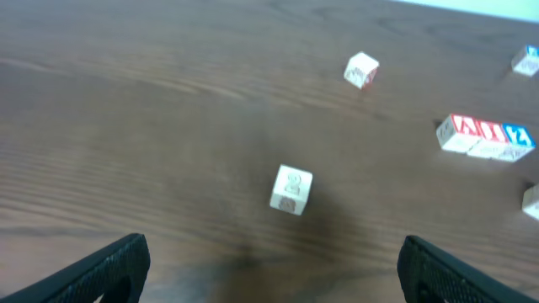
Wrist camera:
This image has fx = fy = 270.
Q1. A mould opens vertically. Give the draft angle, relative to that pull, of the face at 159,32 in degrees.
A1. 90

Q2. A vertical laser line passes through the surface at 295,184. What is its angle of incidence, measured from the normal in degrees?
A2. 2

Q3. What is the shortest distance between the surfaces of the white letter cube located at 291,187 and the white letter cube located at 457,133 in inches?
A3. 7

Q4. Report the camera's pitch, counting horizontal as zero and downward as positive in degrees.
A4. 54

